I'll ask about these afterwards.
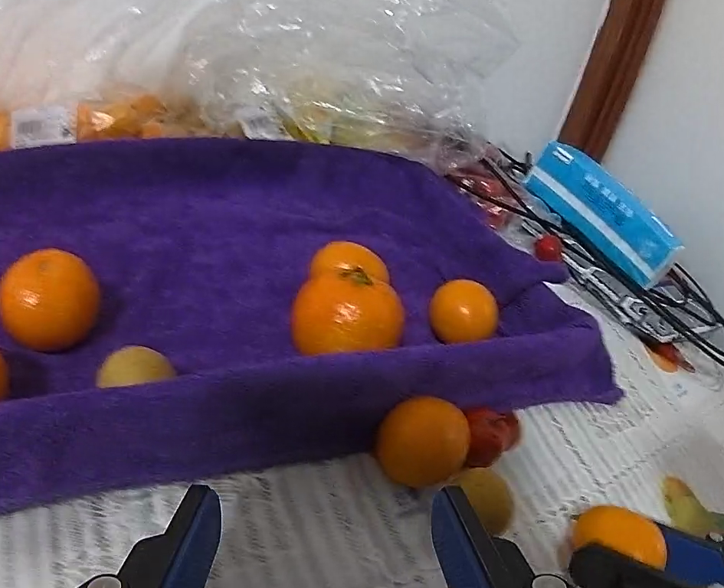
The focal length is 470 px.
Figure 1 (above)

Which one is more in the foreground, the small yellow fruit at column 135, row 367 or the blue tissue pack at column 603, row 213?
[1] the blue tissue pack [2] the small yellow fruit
2

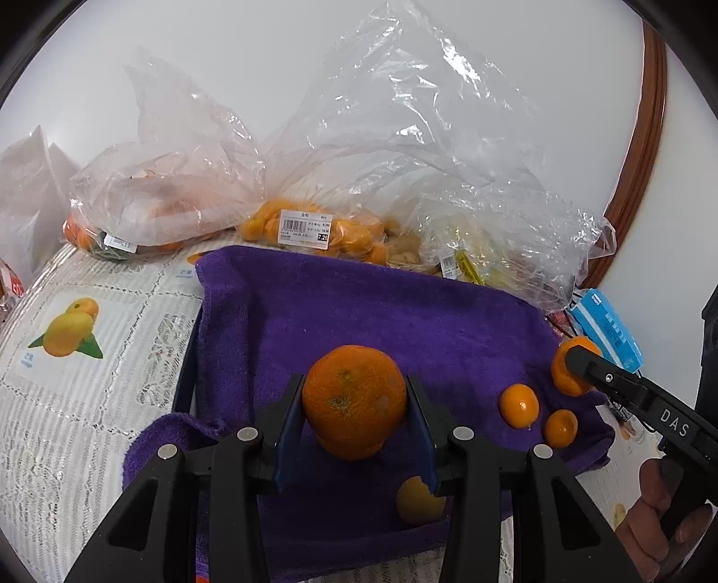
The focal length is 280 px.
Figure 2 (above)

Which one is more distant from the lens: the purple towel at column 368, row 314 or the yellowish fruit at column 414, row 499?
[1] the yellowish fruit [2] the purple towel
2

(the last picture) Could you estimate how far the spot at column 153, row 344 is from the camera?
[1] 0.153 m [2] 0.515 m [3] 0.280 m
1

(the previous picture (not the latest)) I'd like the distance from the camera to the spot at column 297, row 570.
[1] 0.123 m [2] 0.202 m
1

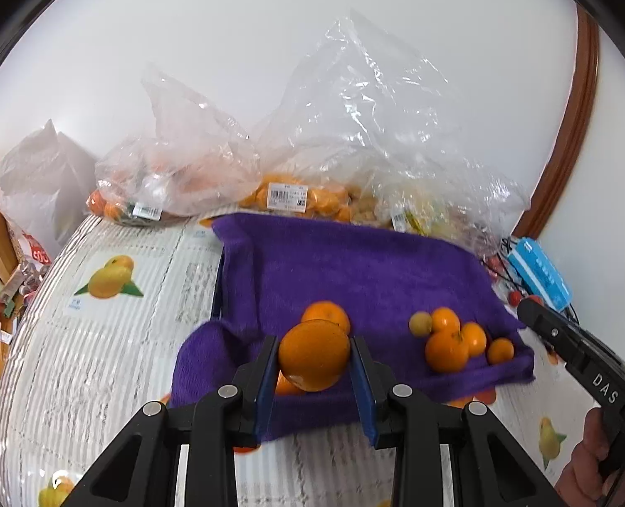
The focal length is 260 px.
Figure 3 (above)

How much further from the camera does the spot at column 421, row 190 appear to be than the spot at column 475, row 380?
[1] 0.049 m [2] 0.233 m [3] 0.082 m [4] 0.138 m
4

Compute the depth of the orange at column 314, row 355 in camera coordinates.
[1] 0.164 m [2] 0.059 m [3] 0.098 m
3

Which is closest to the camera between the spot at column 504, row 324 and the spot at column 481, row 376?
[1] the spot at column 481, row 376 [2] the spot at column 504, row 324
1

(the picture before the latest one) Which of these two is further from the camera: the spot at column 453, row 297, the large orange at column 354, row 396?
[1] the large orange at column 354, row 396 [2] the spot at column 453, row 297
2

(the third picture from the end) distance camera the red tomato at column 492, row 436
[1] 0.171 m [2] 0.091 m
1

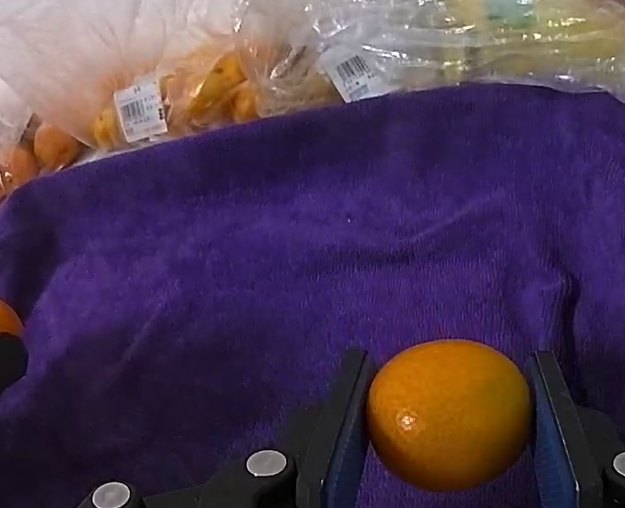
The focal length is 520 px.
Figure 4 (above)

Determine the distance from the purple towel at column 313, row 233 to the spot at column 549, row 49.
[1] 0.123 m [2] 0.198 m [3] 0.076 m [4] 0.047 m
1

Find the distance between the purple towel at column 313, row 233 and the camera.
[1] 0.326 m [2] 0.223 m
2

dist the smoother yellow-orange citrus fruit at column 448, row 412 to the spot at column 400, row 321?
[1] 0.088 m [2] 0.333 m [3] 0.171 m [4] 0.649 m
1

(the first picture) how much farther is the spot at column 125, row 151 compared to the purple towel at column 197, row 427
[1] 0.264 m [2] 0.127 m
2

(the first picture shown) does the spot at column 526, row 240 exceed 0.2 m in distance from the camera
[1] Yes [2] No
1

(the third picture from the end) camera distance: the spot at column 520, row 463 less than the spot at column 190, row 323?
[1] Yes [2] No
1

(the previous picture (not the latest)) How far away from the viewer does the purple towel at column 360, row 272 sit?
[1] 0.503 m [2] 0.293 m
2

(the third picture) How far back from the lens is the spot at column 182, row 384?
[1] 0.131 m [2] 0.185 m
1

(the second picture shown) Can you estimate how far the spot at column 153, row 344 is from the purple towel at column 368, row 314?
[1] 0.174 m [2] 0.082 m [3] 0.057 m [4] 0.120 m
1

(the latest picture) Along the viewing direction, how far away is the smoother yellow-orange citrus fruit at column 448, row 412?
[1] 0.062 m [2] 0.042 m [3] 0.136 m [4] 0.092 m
4

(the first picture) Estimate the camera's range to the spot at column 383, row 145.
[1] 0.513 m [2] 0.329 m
2

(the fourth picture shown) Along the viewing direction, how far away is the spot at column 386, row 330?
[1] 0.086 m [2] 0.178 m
2

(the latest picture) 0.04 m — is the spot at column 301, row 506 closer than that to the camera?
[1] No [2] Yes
1

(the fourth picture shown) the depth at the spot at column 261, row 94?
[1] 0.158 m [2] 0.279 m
2

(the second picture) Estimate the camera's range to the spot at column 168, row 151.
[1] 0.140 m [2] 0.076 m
1

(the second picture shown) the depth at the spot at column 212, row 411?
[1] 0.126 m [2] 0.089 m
1

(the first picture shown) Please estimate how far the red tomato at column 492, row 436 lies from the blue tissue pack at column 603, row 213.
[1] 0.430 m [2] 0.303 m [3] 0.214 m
2

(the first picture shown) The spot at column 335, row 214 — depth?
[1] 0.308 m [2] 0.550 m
1

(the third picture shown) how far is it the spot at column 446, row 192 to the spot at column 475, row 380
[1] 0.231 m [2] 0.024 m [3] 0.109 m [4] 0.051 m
1

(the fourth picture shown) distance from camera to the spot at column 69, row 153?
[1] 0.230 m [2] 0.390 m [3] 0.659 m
2

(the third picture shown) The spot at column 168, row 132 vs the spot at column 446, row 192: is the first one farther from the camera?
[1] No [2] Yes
1

